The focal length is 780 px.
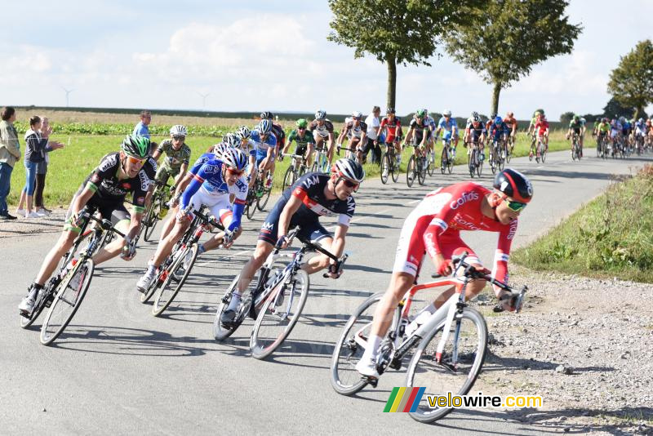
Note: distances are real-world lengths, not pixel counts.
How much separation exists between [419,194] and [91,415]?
17.7 m

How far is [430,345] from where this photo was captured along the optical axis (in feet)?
20.8

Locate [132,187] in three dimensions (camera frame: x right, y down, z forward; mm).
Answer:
(-2236, -353, 9039)

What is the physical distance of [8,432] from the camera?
5.67 metres

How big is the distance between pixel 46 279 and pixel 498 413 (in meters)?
4.88

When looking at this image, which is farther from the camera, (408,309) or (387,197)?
(387,197)

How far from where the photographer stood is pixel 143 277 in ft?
31.2

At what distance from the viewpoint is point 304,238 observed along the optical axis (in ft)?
27.5

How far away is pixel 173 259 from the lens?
9.38 m

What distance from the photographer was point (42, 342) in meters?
7.88

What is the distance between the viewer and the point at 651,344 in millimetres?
8688

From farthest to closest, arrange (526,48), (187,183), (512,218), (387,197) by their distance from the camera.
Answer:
(526,48) > (387,197) > (187,183) > (512,218)

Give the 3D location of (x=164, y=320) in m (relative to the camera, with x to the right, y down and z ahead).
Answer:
(-1.87, 1.18, 9.02)

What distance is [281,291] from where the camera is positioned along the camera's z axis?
7770 millimetres

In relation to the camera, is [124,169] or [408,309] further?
[124,169]

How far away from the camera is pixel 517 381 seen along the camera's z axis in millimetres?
7316

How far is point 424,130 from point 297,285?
17882mm

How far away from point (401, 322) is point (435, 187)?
734 inches

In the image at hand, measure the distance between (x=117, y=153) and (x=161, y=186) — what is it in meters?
5.35

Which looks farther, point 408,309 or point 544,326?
point 544,326

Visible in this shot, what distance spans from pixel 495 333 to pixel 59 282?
4834mm

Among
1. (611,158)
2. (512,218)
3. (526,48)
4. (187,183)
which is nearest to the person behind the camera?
(512,218)

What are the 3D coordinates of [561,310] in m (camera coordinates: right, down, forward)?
(3.09, 1.22, 10.28)
